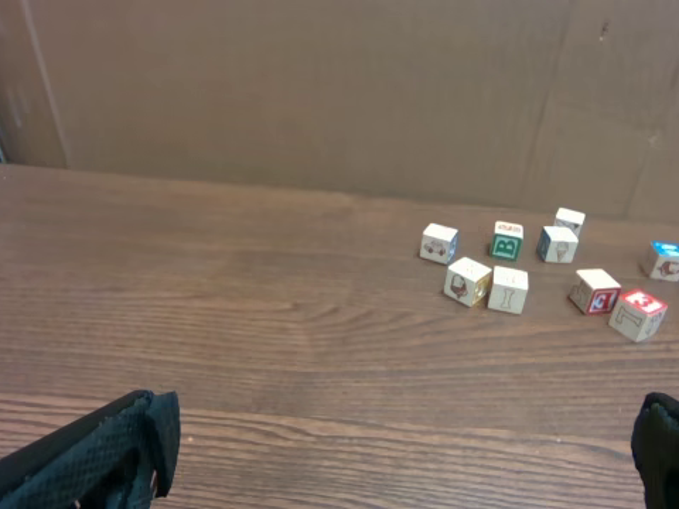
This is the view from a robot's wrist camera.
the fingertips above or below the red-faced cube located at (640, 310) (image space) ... below
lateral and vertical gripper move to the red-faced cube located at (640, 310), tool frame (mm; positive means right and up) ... [212, -139]
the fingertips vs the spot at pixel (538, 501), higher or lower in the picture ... higher
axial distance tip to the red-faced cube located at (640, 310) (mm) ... 257
